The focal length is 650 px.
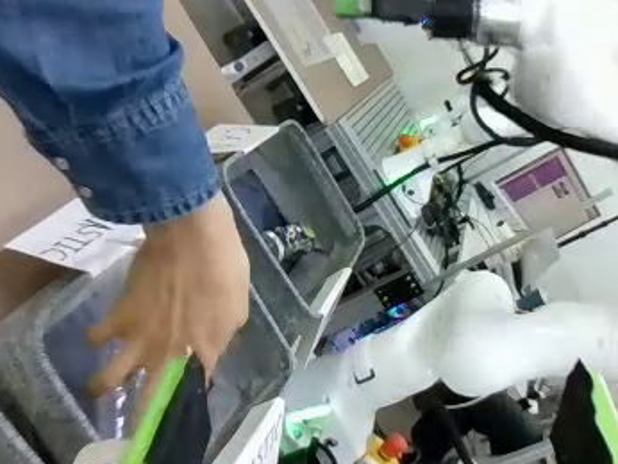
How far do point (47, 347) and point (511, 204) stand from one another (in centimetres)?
253.7

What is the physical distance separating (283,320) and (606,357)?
437mm

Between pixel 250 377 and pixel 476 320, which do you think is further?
pixel 476 320

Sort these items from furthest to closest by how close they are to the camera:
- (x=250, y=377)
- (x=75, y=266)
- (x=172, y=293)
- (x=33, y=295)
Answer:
(x=250, y=377), (x=33, y=295), (x=75, y=266), (x=172, y=293)

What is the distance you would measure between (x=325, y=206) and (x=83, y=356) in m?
0.520

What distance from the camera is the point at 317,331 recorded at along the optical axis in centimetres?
78.2

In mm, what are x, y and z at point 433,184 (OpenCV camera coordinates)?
(431, -164, 2220)

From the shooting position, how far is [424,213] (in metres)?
2.181

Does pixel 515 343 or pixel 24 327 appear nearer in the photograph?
pixel 24 327

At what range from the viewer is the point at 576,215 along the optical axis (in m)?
2.720

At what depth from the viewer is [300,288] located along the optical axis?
91.3 cm

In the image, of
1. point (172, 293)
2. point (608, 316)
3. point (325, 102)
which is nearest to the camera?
point (172, 293)

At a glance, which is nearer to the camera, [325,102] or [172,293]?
[172,293]

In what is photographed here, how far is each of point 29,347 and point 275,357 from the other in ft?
1.070

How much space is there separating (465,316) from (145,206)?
611 millimetres

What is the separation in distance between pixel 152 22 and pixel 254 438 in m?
0.410

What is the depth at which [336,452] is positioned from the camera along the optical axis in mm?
1015

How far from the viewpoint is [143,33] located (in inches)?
12.97

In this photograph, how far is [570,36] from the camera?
0.677m

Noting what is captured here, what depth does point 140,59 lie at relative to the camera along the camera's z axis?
33.3cm

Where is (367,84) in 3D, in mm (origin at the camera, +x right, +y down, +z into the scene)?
(223, -571, 2463)

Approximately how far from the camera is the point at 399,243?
2.084 metres

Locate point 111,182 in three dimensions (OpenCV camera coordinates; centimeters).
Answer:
(-11.4, -2.8, 36.2)
